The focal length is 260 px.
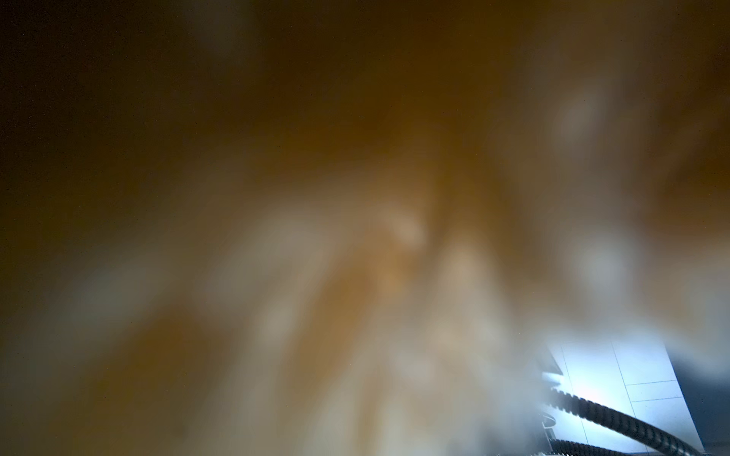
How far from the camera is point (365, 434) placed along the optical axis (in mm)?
65

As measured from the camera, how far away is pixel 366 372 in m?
0.144

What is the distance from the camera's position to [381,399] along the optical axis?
147mm
